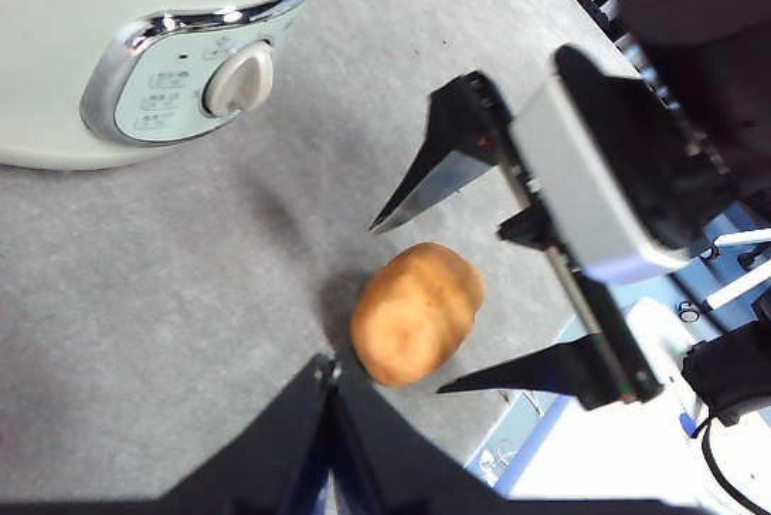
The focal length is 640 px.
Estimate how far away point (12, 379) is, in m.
0.254
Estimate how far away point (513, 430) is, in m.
0.398
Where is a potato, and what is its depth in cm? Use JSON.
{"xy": [417, 308], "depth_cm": 33.2}
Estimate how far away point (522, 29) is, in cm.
72.4
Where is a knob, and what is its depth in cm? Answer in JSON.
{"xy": [240, 87], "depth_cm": 29.0}
